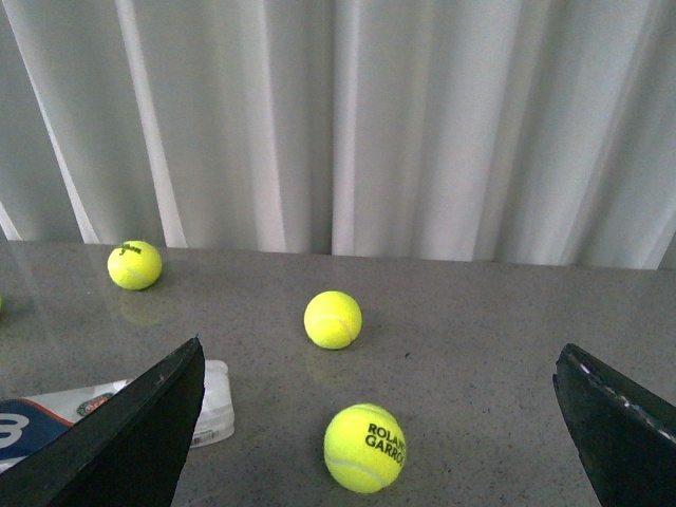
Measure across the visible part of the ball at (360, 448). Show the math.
Actual span ≈ 6.7 cm
Edges: (323, 448), (406, 448)
Apparent span = 406 - 323 = 83 px
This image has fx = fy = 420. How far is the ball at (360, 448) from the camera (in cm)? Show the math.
Depth = focal length × actual span / apparent span = 420 × 6.7 / 83 = 33.9 cm
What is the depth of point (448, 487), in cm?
35.7
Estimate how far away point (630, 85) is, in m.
0.549
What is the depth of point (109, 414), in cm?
7.2
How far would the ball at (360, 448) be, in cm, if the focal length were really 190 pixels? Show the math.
Depth = focal length × actual span / apparent span = 190 × 6.7 / 83 = 15.3 cm
